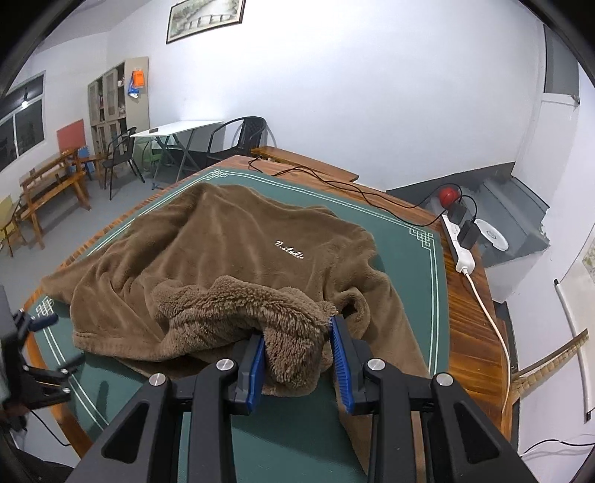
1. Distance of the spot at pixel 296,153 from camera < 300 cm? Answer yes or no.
Yes
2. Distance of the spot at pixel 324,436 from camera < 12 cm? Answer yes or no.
No
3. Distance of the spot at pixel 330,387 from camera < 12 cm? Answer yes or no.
No
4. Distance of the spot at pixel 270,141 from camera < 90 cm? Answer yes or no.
No
